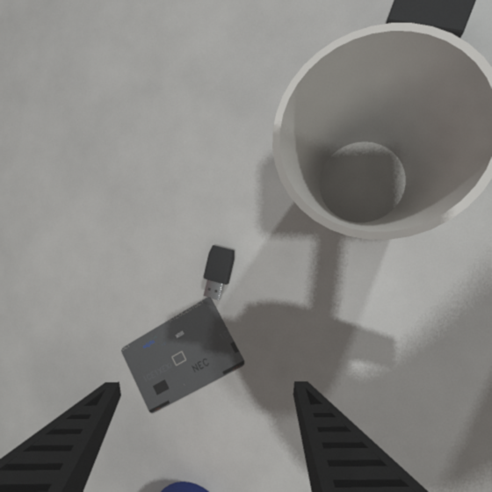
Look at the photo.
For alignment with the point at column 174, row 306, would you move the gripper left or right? left
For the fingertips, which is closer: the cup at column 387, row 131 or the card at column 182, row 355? card
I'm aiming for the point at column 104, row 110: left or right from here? left
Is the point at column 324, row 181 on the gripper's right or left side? right
